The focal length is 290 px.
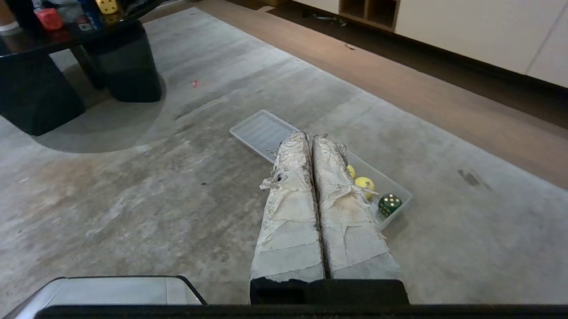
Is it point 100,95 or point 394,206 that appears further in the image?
point 100,95

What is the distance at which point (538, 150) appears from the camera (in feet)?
3.19

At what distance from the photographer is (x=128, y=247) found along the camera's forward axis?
827mm

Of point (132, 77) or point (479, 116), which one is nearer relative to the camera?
point (479, 116)

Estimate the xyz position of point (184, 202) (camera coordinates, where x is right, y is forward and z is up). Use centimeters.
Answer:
(-32.2, 92.4, -13.3)

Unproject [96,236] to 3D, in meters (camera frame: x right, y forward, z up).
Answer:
(-0.567, 0.861, -0.229)

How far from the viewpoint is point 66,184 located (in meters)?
1.02

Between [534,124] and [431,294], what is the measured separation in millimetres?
837

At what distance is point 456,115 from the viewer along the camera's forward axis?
1.12 m

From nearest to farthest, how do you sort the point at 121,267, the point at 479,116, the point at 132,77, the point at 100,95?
the point at 121,267 < the point at 479,116 < the point at 132,77 < the point at 100,95

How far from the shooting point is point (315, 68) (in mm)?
1444

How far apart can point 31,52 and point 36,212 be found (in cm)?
51.2

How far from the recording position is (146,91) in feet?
4.24

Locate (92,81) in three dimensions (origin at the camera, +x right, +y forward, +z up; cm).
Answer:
(-96.5, 143.2, 40.4)

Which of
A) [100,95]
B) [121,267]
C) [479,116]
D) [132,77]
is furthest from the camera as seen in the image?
[100,95]

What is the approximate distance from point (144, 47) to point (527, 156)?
57.89 inches

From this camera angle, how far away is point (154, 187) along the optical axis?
3.203ft

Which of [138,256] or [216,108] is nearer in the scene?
[138,256]

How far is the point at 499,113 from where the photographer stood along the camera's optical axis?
111.3 cm

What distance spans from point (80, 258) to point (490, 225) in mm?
1174

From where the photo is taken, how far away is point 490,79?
126.9 centimetres

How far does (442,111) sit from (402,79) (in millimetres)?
263
